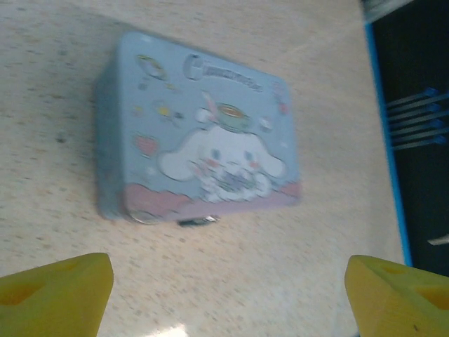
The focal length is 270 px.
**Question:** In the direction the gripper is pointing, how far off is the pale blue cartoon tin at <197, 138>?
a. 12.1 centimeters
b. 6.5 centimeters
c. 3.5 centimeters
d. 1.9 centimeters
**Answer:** a. 12.1 centimeters

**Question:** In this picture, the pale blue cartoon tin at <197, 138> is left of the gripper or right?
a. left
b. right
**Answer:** a. left

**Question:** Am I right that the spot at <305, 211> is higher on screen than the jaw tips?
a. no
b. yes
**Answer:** b. yes

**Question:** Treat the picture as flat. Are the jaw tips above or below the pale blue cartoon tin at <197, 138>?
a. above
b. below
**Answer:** b. below

